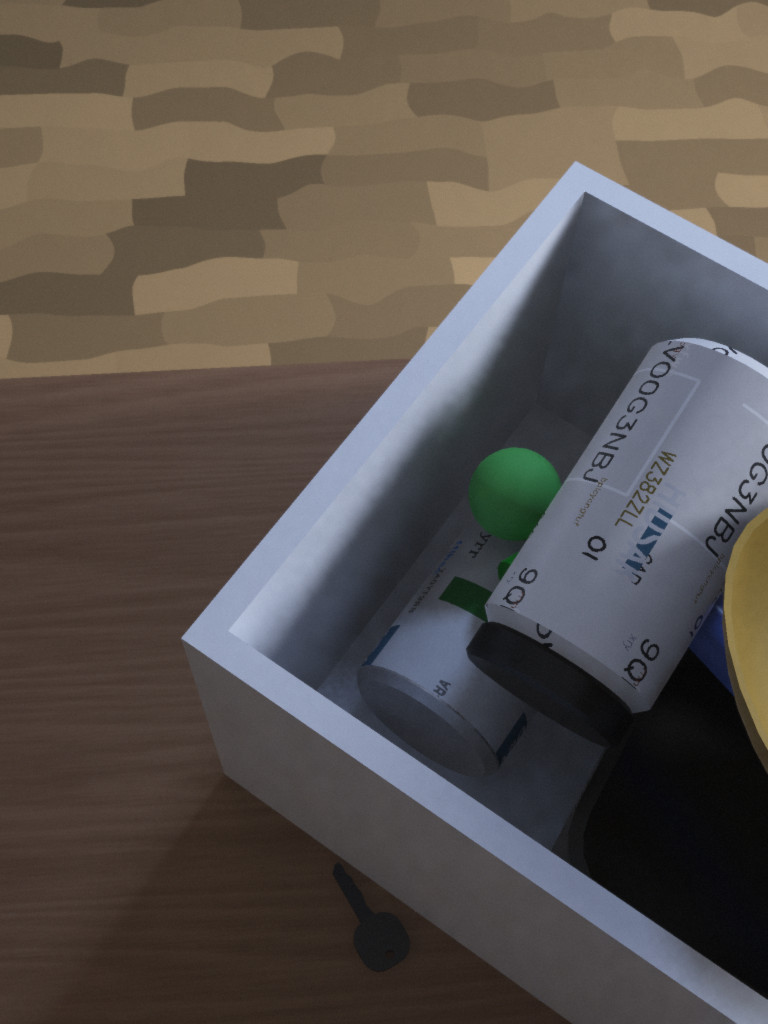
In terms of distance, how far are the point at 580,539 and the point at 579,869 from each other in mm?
132

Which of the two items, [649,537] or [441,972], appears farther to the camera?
[441,972]

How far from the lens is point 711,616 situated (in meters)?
0.532

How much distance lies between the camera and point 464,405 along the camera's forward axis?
1.875 feet

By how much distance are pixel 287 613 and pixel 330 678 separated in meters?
0.124

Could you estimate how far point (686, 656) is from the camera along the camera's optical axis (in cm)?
62.2

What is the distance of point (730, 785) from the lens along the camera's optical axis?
0.606m

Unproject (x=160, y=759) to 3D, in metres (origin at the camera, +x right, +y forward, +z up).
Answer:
(-0.102, 0.613, -0.113)

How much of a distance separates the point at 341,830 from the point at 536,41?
1.396m

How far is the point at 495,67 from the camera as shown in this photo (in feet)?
5.558

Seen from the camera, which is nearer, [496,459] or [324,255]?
[496,459]

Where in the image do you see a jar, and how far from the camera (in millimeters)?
(633,543), 482 millimeters

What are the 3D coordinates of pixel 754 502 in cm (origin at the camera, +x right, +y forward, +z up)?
(13.7, 49.6, 0.4)

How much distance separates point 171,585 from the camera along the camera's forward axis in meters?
0.651

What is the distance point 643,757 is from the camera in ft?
2.005

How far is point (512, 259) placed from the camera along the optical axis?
53.3 centimetres

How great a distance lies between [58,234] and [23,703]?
104.9cm

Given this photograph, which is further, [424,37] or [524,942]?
[424,37]
